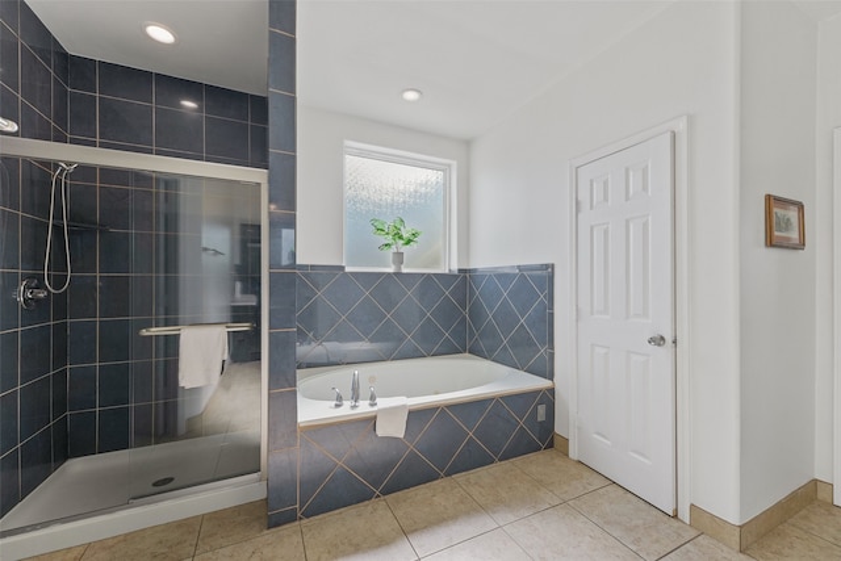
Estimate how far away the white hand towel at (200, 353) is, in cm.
199.2
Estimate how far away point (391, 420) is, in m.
1.898
